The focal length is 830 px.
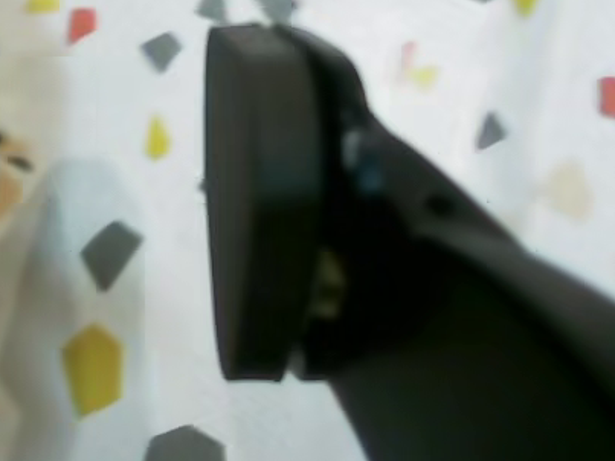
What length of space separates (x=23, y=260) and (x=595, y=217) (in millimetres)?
108

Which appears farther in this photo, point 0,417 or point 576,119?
point 576,119

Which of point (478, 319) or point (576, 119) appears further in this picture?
point (576, 119)

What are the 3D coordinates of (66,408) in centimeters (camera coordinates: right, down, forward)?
(-4.2, 3.2, 14.5)

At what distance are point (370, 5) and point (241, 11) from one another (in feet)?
0.084

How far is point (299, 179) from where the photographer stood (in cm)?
8.7

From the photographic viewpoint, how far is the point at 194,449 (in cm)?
15.1

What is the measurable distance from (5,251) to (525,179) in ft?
0.325

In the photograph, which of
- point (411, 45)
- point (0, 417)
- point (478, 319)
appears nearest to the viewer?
point (478, 319)

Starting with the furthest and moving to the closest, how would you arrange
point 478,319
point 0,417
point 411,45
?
point 411,45
point 0,417
point 478,319

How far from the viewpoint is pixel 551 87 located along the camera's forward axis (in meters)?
0.175

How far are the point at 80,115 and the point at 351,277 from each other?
77 mm

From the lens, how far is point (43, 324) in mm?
145

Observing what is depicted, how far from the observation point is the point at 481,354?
3.08 inches

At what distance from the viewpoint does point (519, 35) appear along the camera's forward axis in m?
0.174

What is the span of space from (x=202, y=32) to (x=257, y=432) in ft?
0.244

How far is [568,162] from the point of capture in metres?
0.174

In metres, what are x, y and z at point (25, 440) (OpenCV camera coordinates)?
(-0.049, 0.037, 0.143)

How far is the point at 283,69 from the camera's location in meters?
0.092

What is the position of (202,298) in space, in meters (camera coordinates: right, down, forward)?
(-0.020, 0.012, 0.154)

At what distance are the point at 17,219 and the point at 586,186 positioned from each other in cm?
10.8

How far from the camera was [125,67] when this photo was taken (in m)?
0.153

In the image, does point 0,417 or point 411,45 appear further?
point 411,45
